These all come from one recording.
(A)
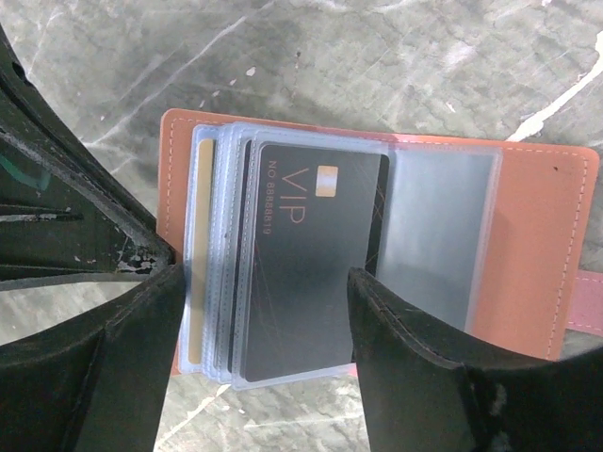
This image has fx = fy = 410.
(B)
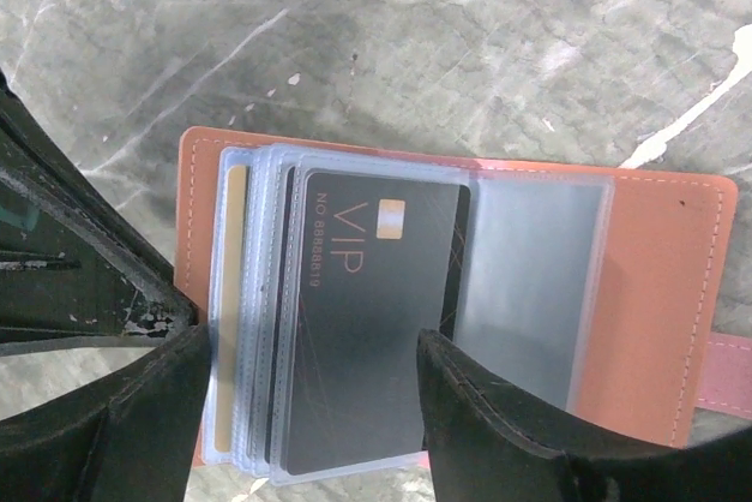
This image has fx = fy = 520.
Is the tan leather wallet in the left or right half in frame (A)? Right
